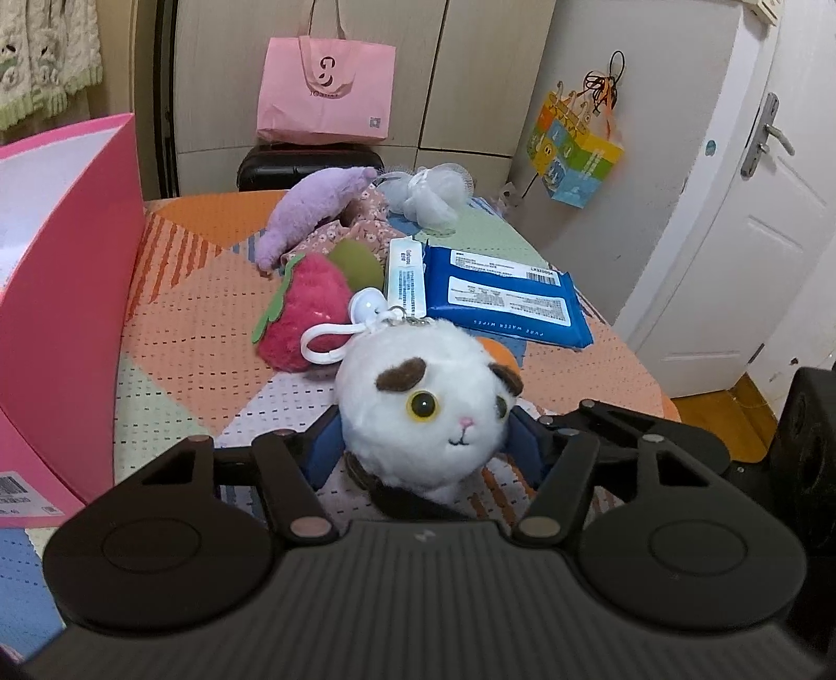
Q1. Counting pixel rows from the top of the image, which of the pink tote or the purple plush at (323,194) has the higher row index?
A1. The purple plush

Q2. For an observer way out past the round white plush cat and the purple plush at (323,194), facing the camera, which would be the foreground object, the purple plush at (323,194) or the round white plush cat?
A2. The purple plush

